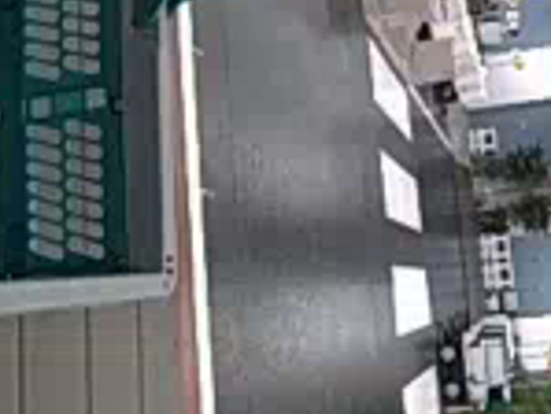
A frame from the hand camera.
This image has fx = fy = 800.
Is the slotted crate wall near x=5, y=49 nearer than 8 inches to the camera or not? No.
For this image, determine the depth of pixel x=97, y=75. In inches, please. Depth: 16.3 inches.
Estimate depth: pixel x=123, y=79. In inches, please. I'd estimate 16.0 inches.
